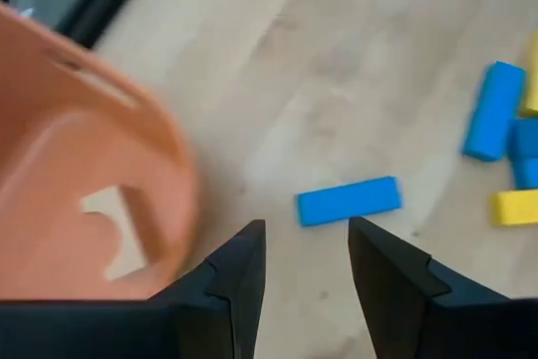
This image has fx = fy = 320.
**Question:** Measure the sideways offset of the lone blue bar from the jaws.
a: right: 43 mm
b: left: 43 mm
**Answer:** a

**Question:** Give the along-axis distance from the fingertip plane to the lone blue bar.
a: 81 mm
b: 121 mm
**Answer:** b

